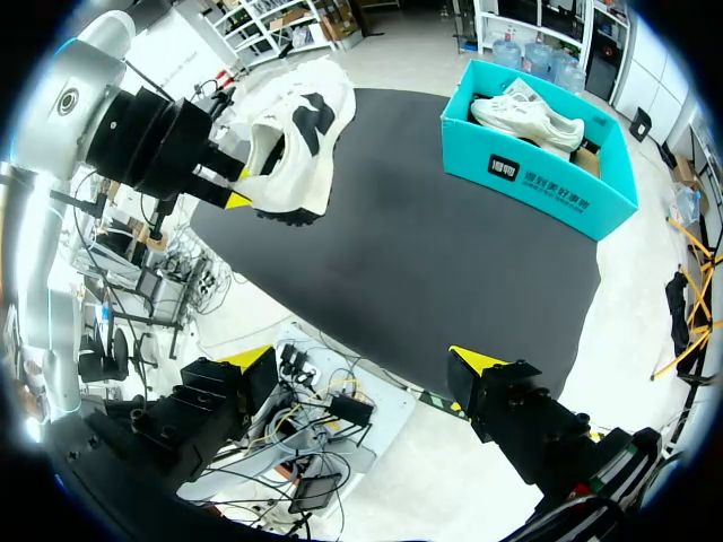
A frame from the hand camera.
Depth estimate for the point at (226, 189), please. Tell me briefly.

Depth: 0.212 metres.

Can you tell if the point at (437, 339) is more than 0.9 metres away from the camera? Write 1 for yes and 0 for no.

0

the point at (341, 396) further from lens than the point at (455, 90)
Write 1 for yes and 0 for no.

1

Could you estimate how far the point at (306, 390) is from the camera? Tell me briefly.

It's about 1.059 metres away.

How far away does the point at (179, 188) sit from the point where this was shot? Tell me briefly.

Approximately 0.113 metres.

